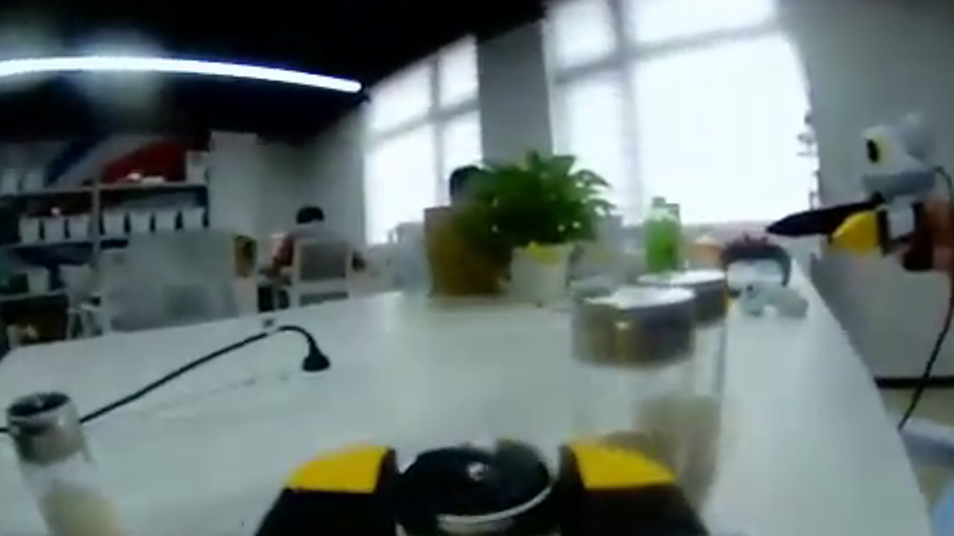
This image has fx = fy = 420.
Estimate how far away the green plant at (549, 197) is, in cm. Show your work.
Actual span ≈ 38.4 cm
Edge pixels: (458, 217), (606, 185)
Span in the image = √((606 − 458)² + (217 − 185)²) = 151 px
Depth = focal length × actual span / span in the image = 420 × 38.4 / 151 = 106.8 cm
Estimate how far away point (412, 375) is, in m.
0.466
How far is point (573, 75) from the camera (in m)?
2.677
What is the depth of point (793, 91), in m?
1.752
